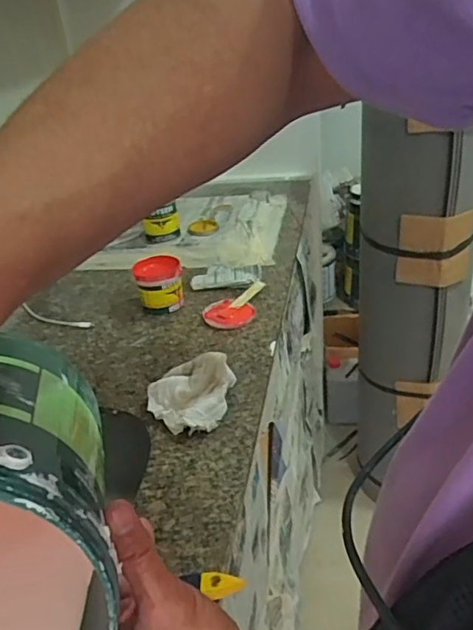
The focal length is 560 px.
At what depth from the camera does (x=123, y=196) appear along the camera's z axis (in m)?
0.23

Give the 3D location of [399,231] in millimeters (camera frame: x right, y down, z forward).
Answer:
(346, -179, 1199)

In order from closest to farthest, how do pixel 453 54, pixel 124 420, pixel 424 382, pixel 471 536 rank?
1. pixel 471 536
2. pixel 453 54
3. pixel 124 420
4. pixel 424 382

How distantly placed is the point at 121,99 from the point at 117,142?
0.02 meters

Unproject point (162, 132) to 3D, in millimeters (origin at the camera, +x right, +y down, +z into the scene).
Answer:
(-32, -77, 237)

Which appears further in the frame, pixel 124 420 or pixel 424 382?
pixel 424 382

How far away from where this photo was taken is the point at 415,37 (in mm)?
298

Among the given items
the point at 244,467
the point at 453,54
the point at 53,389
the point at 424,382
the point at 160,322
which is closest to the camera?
the point at 453,54

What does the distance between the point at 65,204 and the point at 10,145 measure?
0.03 metres

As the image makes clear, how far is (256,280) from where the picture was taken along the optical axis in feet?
3.11

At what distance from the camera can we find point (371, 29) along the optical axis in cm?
28.4

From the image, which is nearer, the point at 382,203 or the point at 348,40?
the point at 348,40

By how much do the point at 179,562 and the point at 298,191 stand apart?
1.06m

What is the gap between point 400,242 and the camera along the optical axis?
1211mm

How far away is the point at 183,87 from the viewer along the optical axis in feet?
0.80

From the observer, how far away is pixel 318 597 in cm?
137.4

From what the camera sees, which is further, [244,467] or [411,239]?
[411,239]

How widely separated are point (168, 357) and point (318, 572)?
3.024ft

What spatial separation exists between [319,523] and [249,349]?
1.01 meters

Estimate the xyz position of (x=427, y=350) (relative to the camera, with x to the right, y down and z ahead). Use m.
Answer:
(0.452, 0.084, 1.330)

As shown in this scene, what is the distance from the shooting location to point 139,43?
0.24m

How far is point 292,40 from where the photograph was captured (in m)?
0.27

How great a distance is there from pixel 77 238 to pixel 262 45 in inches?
5.10
